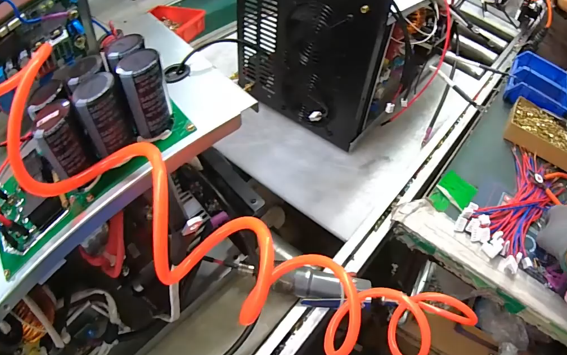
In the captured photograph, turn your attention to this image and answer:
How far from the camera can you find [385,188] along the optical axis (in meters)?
0.55

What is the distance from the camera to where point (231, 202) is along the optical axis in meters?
0.45

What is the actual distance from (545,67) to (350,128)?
26.07 inches

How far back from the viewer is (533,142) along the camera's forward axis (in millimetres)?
566

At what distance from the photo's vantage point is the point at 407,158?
59.7cm

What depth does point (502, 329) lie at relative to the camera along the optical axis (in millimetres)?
618

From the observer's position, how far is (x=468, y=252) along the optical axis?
1.472 ft

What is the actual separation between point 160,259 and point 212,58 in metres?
0.67

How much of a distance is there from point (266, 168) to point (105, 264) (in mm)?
346

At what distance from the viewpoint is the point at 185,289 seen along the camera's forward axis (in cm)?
41.8

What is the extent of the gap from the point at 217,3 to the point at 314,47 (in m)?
0.70

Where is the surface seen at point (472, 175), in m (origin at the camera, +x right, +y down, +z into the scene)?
(0.327, -0.008, 0.540)

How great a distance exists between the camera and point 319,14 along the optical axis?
456 millimetres

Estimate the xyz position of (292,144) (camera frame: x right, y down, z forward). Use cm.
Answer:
(1.6, -5.7, 61.5)

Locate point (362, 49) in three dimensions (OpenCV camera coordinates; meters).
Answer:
(0.098, -0.175, 0.439)

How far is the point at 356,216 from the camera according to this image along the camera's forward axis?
0.52m
